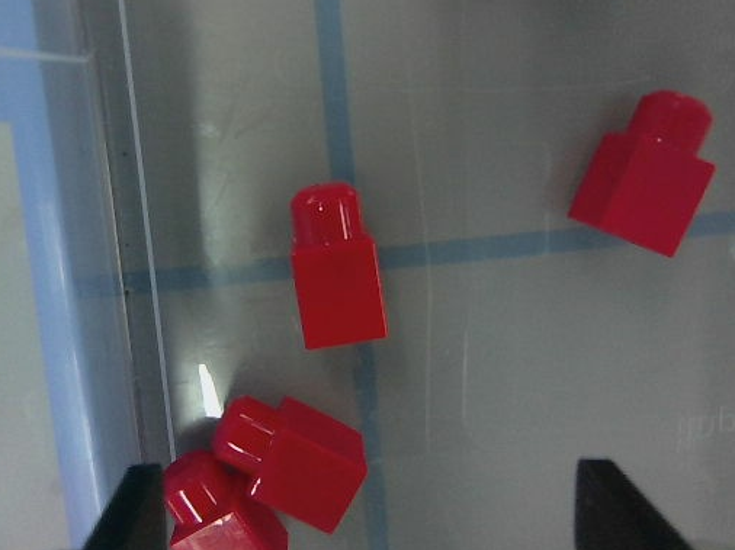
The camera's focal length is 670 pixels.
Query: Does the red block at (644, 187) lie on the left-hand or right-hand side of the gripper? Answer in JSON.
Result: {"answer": "right"}
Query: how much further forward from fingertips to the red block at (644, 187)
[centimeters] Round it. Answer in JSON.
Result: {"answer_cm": 9}
